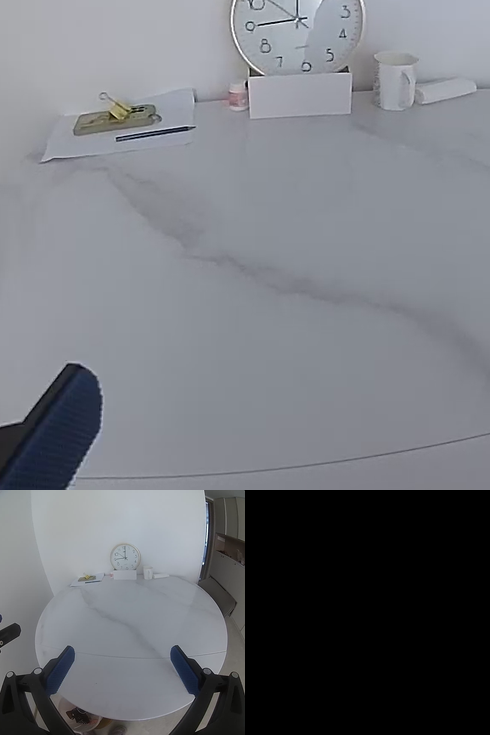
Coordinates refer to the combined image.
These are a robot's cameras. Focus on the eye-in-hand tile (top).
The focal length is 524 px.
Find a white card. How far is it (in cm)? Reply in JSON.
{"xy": [300, 97], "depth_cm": 94.2}
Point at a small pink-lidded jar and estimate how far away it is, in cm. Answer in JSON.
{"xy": [239, 97], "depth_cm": 97.3}
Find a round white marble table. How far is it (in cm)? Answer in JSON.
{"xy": [320, 276], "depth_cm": 63.4}
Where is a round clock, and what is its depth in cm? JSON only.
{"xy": [297, 16], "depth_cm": 91.9}
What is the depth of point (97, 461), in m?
0.43
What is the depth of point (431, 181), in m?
0.79
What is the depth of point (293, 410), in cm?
48.6
